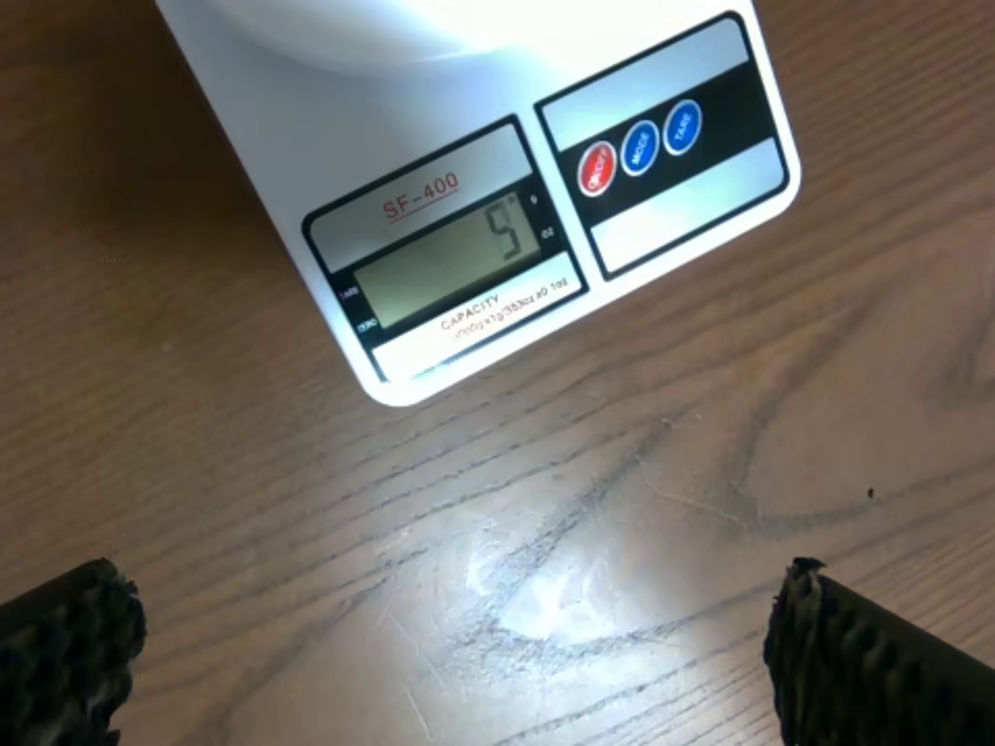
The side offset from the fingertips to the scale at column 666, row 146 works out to 0.060 m to the right.
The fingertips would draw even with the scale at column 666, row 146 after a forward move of 0.137 m.
